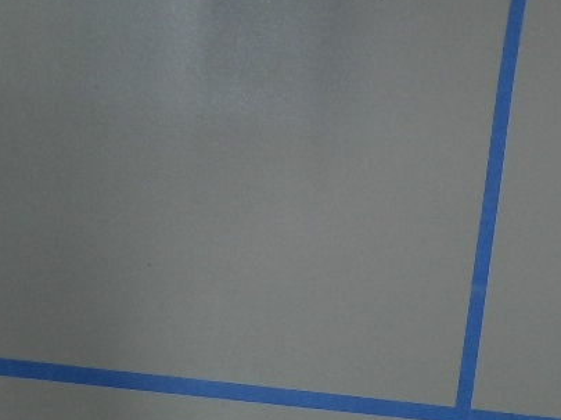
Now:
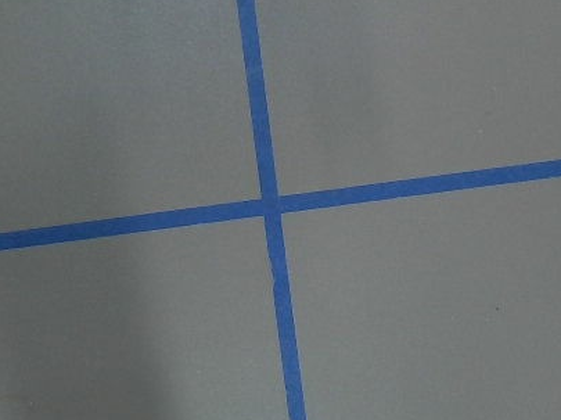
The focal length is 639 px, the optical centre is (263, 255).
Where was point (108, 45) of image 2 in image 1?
[357, 232]
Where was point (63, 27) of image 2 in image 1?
[321, 204]
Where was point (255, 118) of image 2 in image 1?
[468, 332]
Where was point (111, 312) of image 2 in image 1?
out of view
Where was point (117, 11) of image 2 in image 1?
[373, 204]
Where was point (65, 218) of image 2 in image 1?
[275, 382]
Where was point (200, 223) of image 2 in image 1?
[394, 417]
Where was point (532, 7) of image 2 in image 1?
out of view
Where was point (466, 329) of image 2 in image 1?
out of view
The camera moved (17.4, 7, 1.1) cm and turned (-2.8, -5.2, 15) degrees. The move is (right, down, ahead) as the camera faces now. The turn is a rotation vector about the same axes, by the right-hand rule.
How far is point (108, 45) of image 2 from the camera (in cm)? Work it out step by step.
In image 1: (357, 232)
Lens distortion: small
With the camera's turn undone = (357, 232) rotated by (2.8, 5.2, -15) degrees = (404, 169)
Shift in x = 404 − 108 = 296 px
Pixels from centre = 404 − 263 = 141 px
Depth = (focal length × move right − pixels from centre × move ahead) / shift = (639 × 17.4 − 141 × 1.1) / 296 = (11118.6 − 155.1) / 296 = 10963.5 / 296 = 37.0 cm
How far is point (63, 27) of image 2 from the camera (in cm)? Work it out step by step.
In image 1: (321, 204)
Lens distortion: small
With the camera's turn undone = (321, 204) rotated by (2.8, 5.2, -15) degrees = (360, 151)
Shift in x = 360 − 63 = 297 px
Pixels from centre = 360 − 263 = 97 px
Depth = (focal length × move right − pixels from centre × move ahead) / shift = (639 × 17.4 − 97 × 1.1) / 297 = (11118.6 − 106.7) / 297 = 11011.9 / 297 = 37.1 cm
